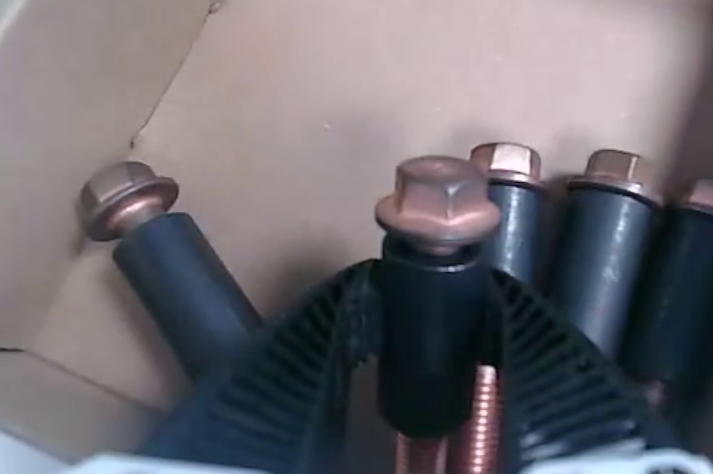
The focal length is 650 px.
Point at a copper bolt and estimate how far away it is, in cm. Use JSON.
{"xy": [437, 199], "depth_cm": 11.4}
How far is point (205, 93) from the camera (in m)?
0.181
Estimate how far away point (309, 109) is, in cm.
17.9
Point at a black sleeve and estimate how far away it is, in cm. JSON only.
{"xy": [429, 349], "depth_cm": 12.1}
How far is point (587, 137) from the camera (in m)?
0.179
